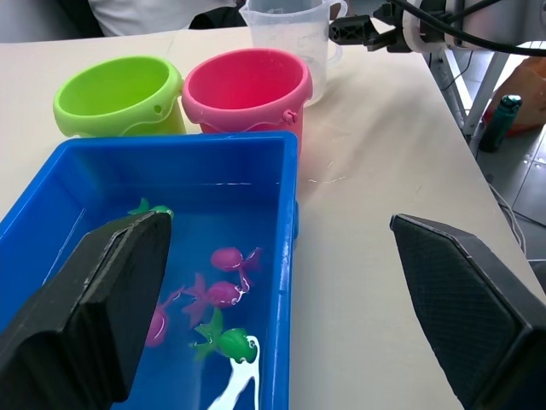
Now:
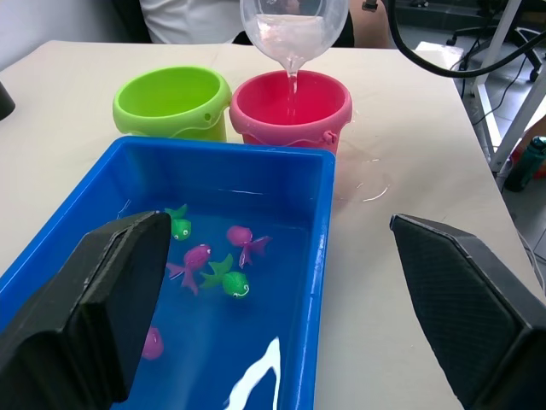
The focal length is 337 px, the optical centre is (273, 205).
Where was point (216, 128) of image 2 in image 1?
[170, 120]
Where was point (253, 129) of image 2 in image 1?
[208, 117]
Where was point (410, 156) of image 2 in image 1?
[380, 128]
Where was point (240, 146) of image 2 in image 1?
[196, 136]
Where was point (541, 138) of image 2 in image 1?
[510, 97]
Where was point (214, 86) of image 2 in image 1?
[163, 75]
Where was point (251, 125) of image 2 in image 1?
[205, 113]
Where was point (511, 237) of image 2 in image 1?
[488, 201]
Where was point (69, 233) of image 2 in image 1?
[13, 253]
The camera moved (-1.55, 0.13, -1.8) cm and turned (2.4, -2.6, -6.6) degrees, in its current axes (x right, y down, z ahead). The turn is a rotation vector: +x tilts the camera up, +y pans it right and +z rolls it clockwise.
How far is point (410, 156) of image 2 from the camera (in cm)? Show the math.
In image 1: (380, 128)
Lens distortion: small
Without the rotation = (380, 128) rotated by (-2.4, 2.6, 6.6) degrees = (404, 155)
Disparity in x = 404 − 410 = -6 px, too small to triangulate
Depth ≈ 39.4 cm
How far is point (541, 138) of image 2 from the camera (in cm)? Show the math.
In image 1: (510, 97)
Lens distortion: too large to triangulate
Depth ≈ 105.8 cm
